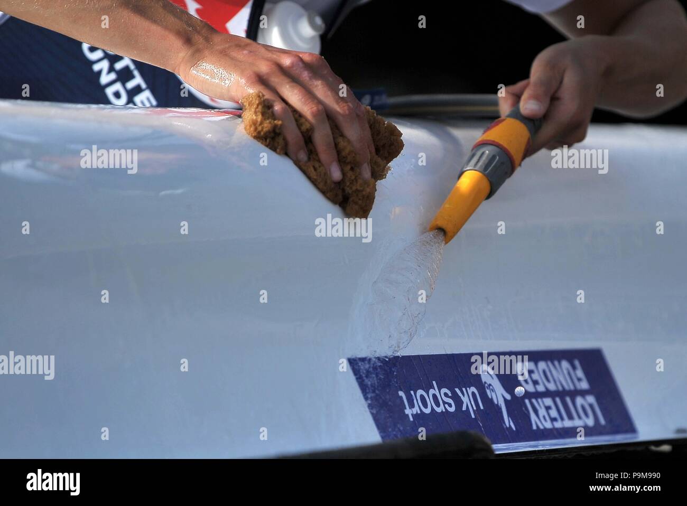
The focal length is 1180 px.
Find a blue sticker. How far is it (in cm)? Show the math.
Location: (495, 395)
Opposite edges: (359, 386), (623, 403)
Apparent size = sqrt((623 - 359)**2 + (403 - 386)**2) = 265 px
True size ~ 19.5 cm
Distance = focal length * true size / apparent size = 1180 * 19.5 / 265 = 86.8 cm
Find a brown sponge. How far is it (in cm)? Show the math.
Location: (348, 160)
Opposite edges: (244, 113), (382, 178)
Apparent size = sqrt((382 - 244)**2 + (178 - 113)**2) = 153 px
True size ~ 10.0 cm
Distance = focal length * true size / apparent size = 1180 * 10.0 / 153 = 77.1 cm
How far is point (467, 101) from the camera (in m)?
1.09
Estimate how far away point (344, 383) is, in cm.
78.4
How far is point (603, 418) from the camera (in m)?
0.94
